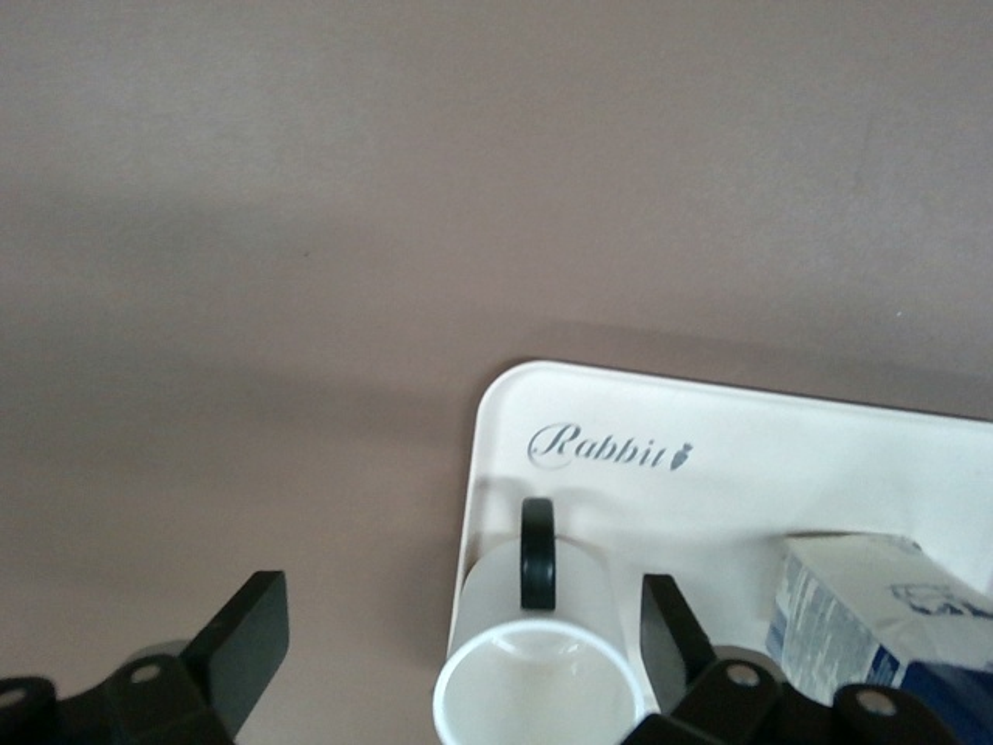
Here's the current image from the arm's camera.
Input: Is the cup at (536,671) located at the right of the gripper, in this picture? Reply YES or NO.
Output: YES.
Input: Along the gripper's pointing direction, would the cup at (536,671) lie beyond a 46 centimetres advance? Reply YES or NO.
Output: NO.
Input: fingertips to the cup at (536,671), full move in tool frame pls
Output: 3.1 centimetres to the right; 13.2 centimetres down; 18.8 centimetres forward.
